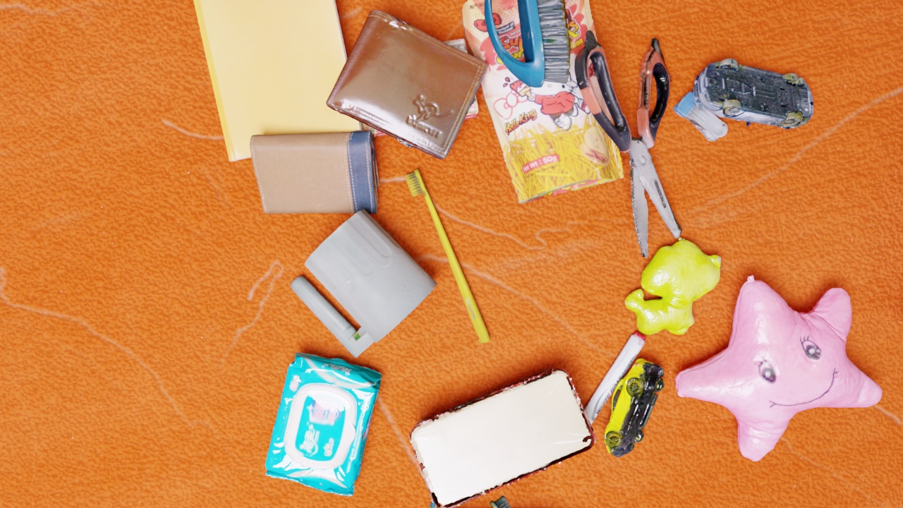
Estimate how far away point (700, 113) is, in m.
0.643
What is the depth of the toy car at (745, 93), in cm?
64.2
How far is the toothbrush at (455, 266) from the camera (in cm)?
66.1
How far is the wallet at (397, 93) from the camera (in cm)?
60.4
